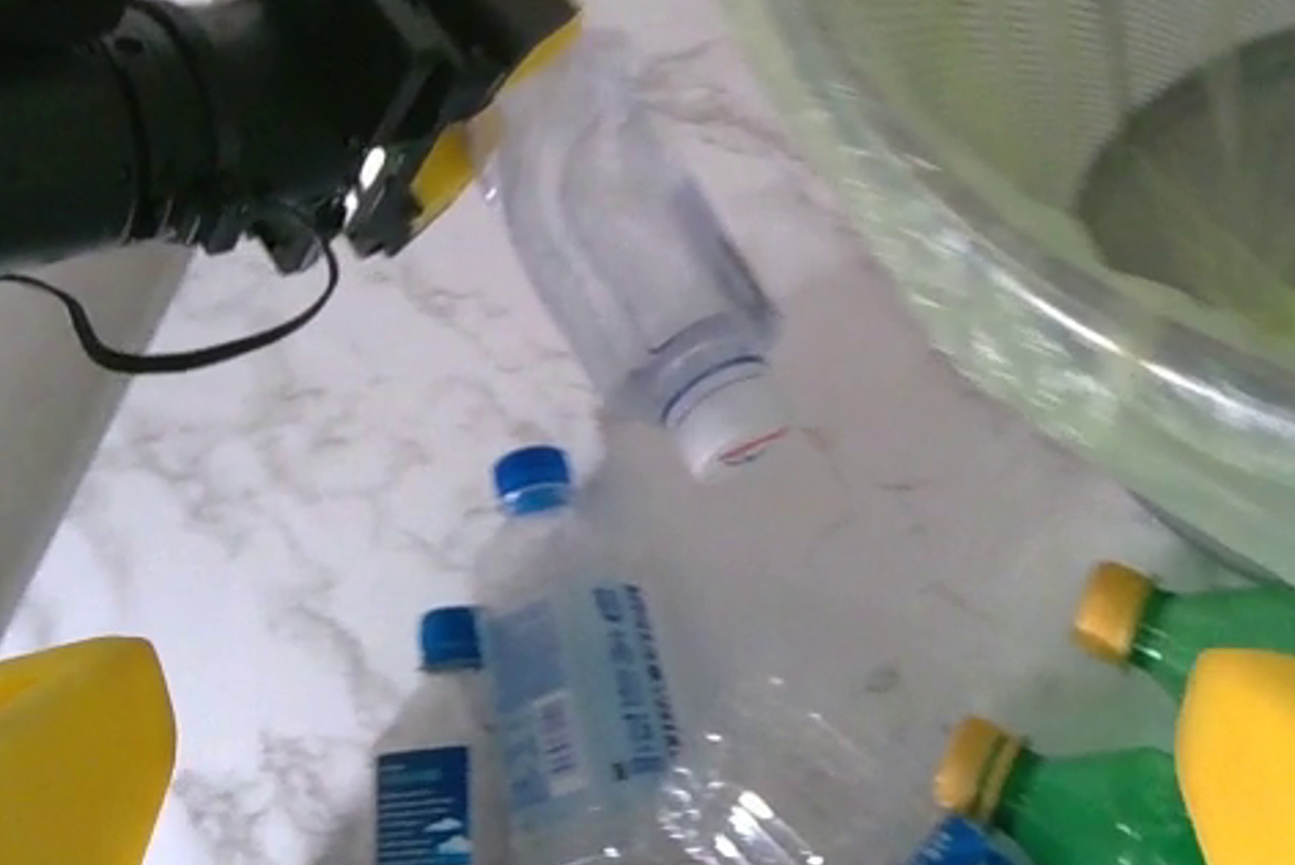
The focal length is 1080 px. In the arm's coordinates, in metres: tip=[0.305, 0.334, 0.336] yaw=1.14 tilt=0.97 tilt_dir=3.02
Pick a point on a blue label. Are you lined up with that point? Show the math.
Blue label: pixel (423, 783)
Where the gripper would land if it went straight down: (1059, 799)
Gap right in the picture: about -0.217 m
Gap up in the picture: about 0.006 m
Picture right, in the arm's axes = (cos(yaw), sin(yaw)) = (cos(1.14), sin(1.14)) = (0.418, 0.909)
Picture up, in the arm's axes = (-sin(yaw), cos(yaw)) = (-0.909, 0.418)
Move = gap right * picture right + gap up * picture up = -0.217 * (0.418, 0.909) + 0.006 * (-0.909, 0.418) = (-0.096, -0.195) m
Target = tip + move = (0.305, 0.334) + (-0.096, -0.195) = (0.209, 0.139) m
Length of the move = sqrt((-0.096)^2 + (-0.195)^2) = 0.217 m
Lined up (within 0.02 m)? 0.217 >= 0.02, so no
